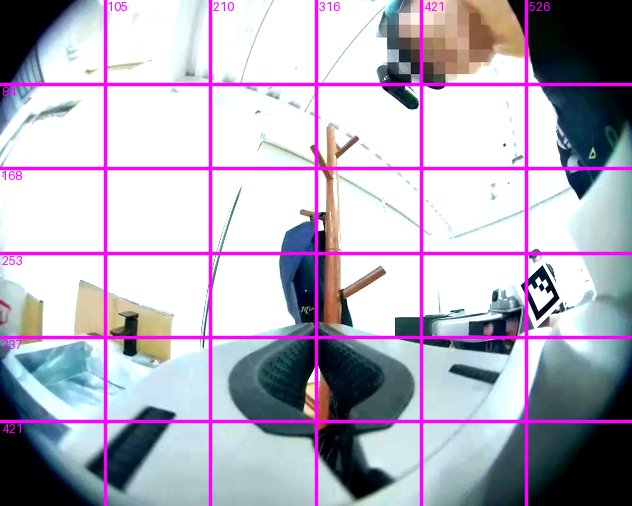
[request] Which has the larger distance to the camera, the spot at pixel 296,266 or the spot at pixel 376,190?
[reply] spot at pixel 376,190
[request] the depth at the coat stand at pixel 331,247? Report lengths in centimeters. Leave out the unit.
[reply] 30.1
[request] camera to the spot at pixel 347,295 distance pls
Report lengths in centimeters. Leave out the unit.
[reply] 26.1
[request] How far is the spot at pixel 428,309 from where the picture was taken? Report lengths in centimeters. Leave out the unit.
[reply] 216.8
